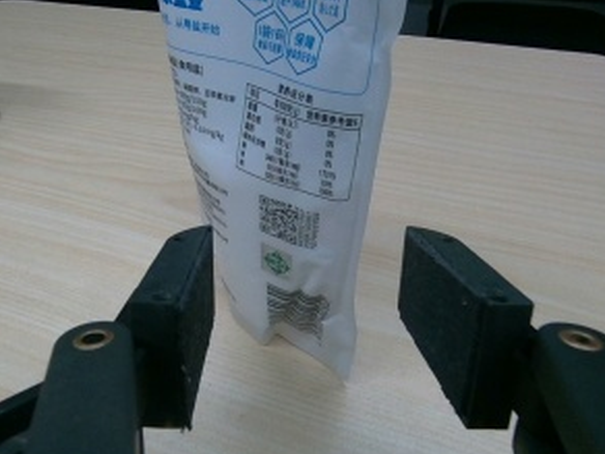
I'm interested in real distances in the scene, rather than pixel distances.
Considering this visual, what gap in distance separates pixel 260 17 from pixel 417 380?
14.8cm

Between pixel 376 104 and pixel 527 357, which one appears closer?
pixel 527 357

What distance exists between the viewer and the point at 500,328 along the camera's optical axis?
0.240 feet

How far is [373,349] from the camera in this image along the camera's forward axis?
0.198 m

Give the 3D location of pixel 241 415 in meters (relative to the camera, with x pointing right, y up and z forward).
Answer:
(-0.024, -0.073, 0.172)

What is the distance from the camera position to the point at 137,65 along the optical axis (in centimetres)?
44.1

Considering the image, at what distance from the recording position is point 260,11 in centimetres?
12.1

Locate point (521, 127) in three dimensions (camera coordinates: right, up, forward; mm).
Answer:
(165, 76, 354)

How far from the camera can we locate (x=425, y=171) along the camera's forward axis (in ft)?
1.002

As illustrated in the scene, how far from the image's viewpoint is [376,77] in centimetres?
11.0

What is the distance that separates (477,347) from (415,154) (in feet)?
0.858

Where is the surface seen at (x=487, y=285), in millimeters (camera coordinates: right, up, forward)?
(31, -10, 78)

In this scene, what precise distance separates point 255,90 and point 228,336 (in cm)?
11.4

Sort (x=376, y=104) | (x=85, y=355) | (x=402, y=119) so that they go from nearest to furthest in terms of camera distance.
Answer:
(x=85, y=355)
(x=376, y=104)
(x=402, y=119)

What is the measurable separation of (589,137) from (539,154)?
0.169 feet

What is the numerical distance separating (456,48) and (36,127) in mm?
410

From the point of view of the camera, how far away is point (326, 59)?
111mm

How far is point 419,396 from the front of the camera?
7.13 inches

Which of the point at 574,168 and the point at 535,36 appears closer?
the point at 574,168

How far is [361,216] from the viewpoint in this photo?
134 millimetres

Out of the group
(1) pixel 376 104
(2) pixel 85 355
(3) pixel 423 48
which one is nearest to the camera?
(2) pixel 85 355

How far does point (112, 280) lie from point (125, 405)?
0.614ft

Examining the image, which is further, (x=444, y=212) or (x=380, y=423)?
(x=444, y=212)
